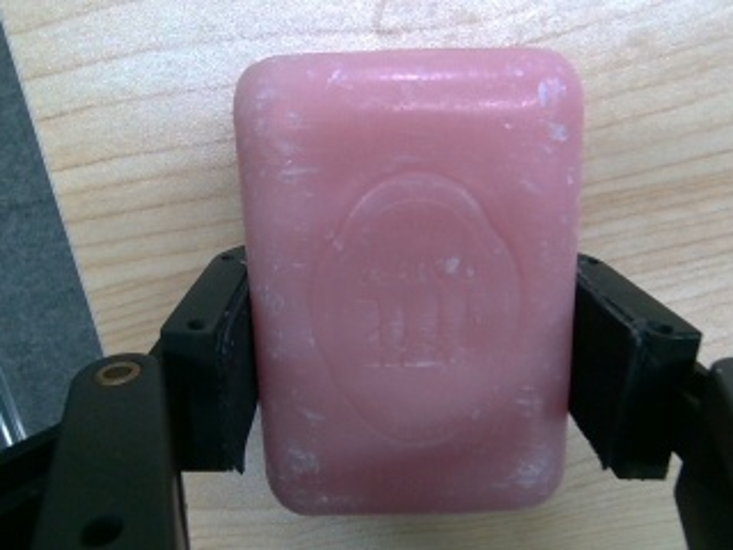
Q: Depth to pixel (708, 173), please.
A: Roughly 10.1 cm
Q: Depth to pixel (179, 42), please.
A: Roughly 9.4 cm
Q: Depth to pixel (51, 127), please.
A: Roughly 9.8 cm
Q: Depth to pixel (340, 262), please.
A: Roughly 6.6 cm
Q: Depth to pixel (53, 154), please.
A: Roughly 9.9 cm
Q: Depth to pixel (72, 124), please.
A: Roughly 9.7 cm
